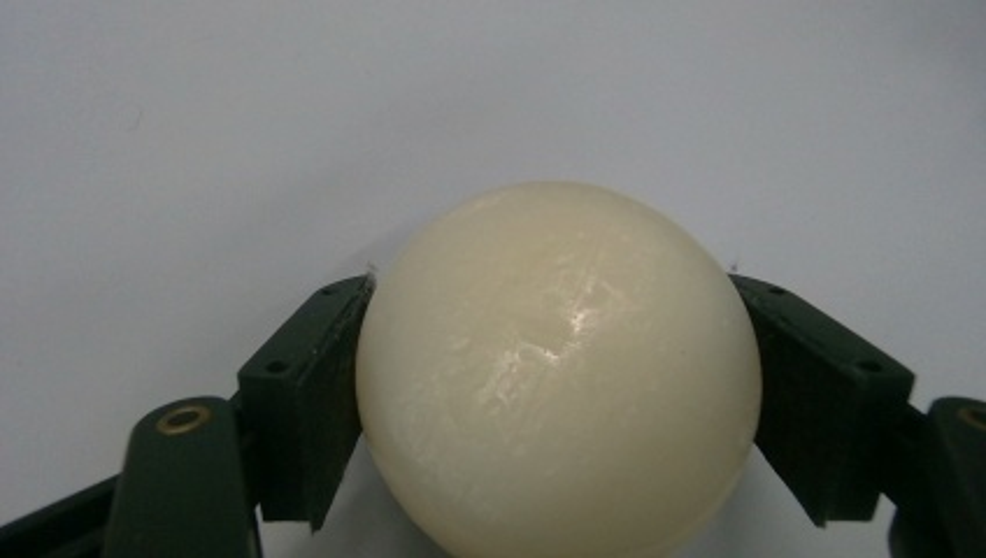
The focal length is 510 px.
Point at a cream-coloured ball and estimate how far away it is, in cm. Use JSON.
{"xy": [559, 361], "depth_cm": 6.6}
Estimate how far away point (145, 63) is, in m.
0.15
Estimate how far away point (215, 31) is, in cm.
15.7
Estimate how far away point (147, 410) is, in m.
0.11
